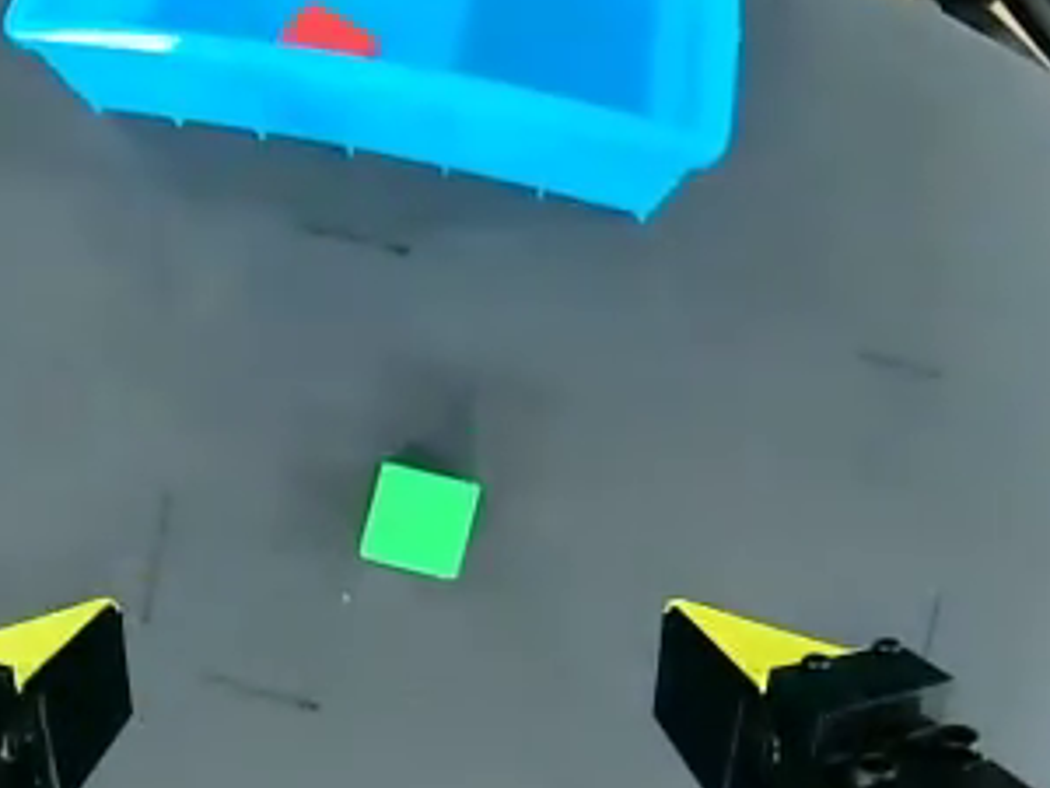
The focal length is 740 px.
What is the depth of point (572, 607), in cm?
23.3
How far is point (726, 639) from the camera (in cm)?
8.6
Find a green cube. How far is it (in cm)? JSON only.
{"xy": [421, 509], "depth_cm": 21.1}
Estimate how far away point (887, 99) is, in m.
0.257
